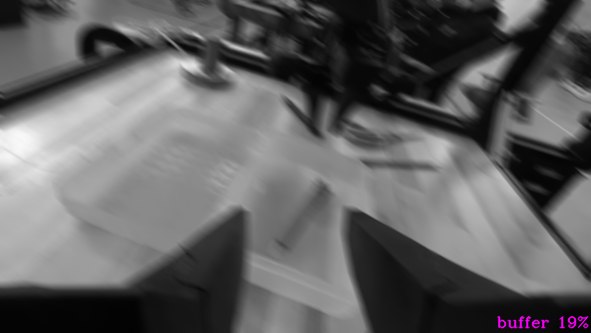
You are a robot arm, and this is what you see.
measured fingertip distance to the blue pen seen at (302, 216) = 229 mm.
